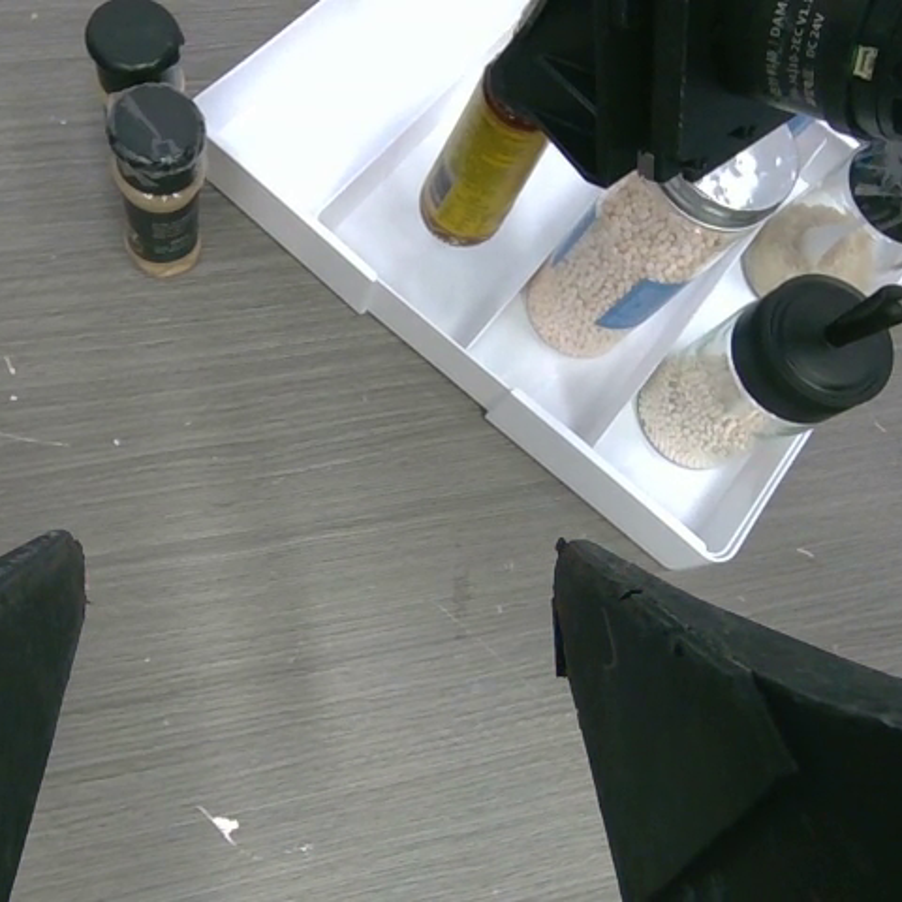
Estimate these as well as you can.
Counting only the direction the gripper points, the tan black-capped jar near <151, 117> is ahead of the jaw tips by 240 mm.
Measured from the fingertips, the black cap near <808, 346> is 286 mm away.
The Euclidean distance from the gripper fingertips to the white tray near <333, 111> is 386 mm.
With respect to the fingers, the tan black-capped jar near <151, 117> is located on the left.
